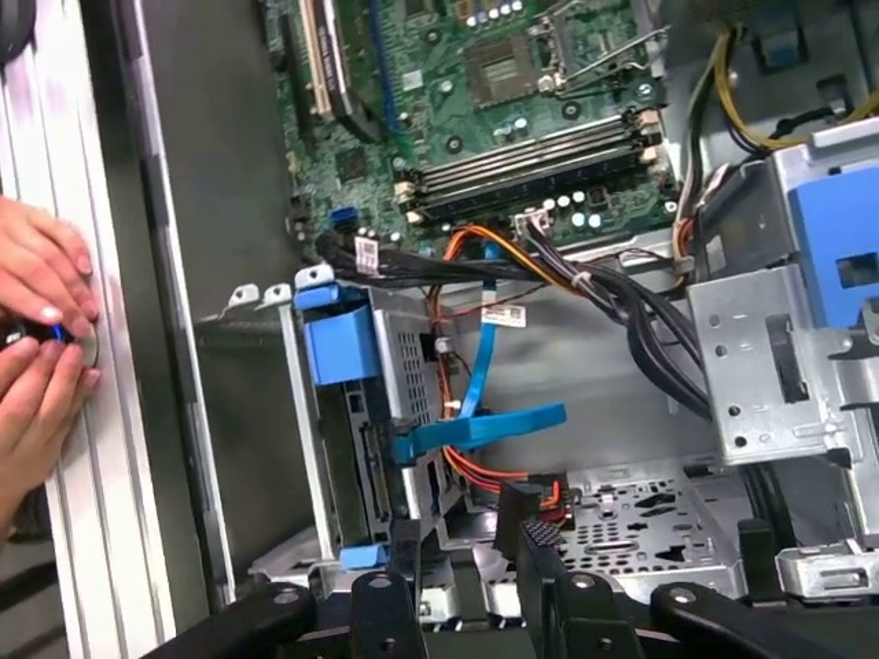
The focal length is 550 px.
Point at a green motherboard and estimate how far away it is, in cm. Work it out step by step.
Location: (464, 92)
Edge pixels: (283, 126), (658, 126)
Apparent size = 658 − 283 = 375 px
True size ≈ 25.1 cm
Depth = focal length × true size ÷ apparent size = 550 × 25.1 ÷ 375 = 36.8 cm
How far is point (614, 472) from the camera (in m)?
0.342
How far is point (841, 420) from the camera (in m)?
0.171
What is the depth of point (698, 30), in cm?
29.3
